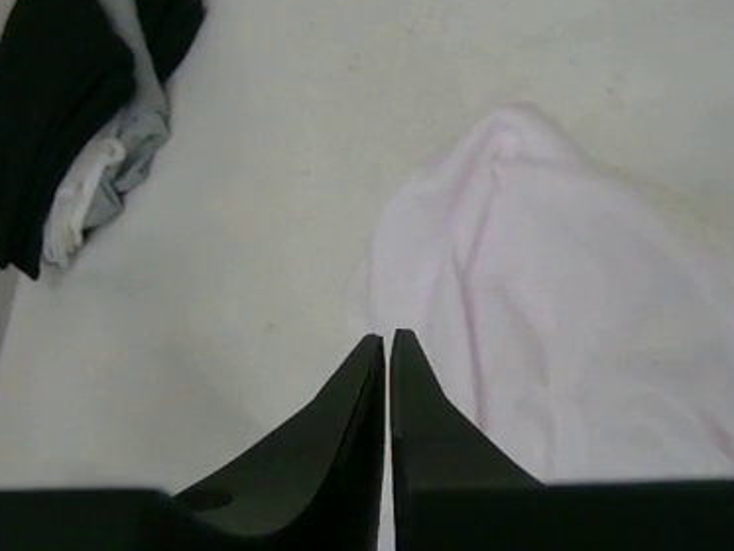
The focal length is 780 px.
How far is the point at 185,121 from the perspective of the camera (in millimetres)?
560

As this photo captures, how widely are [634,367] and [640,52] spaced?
125 millimetres

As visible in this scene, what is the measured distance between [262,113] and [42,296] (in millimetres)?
302

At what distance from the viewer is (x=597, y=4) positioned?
31.8 centimetres

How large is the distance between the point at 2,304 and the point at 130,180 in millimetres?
279

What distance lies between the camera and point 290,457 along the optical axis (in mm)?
89

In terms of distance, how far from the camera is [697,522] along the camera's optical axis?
0.032 m

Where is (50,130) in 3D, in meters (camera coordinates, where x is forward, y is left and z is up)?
(0.558, 0.224, 0.103)

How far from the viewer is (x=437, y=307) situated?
13.33 inches

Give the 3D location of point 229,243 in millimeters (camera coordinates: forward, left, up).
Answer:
(478, 83, 20)

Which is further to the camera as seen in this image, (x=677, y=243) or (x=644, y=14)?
(x=644, y=14)

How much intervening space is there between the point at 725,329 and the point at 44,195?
1.621ft

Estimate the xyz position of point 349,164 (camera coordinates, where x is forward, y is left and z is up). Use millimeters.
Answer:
(412, 9, 59)

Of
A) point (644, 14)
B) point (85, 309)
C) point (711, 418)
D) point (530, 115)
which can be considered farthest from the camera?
point (85, 309)

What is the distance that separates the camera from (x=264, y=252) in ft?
1.475

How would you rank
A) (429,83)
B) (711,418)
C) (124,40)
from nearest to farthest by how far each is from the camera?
(711,418) < (429,83) < (124,40)

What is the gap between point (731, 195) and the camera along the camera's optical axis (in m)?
0.258

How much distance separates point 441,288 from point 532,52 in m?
0.113

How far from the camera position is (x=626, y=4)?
1.006ft

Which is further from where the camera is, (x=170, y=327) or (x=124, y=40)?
(x=124, y=40)

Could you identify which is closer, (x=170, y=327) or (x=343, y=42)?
(x=343, y=42)

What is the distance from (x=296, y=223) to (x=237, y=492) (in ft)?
1.182

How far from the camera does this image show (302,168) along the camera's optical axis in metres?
0.443
